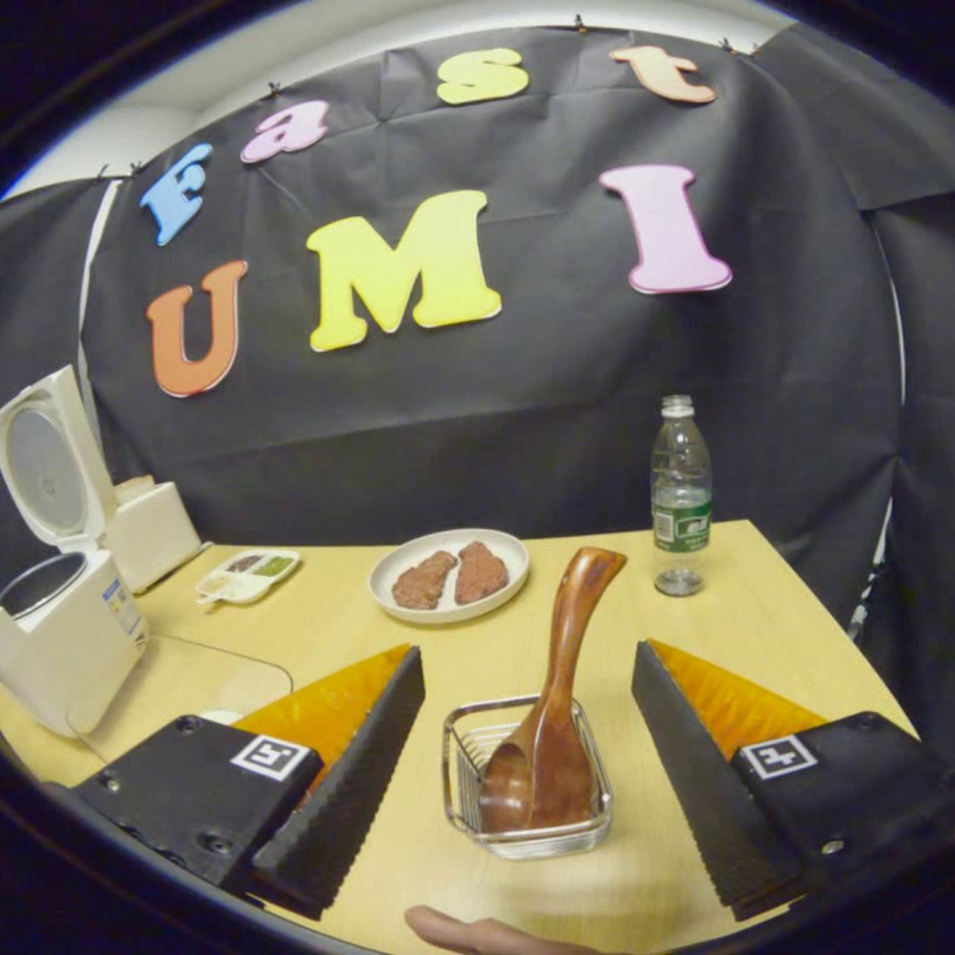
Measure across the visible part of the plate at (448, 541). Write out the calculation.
Physical size: about 20.2 cm
Edges: (371, 590), (528, 562)
Size in the image = sqrt((528 - 371)^2 + (590 - 562)^2) = 159 px
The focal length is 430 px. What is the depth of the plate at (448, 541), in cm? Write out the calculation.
Depth = focal length * physical size / size in the image = 430 * 20.2 / 159 = 54.6 cm
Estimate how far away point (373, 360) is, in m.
0.692
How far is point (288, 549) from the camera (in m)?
0.676
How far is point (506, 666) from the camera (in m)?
0.361
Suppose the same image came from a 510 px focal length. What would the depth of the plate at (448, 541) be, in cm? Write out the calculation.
Depth = focal length * physical size / size in the image = 510 * 20.2 / 159 = 64.8 cm
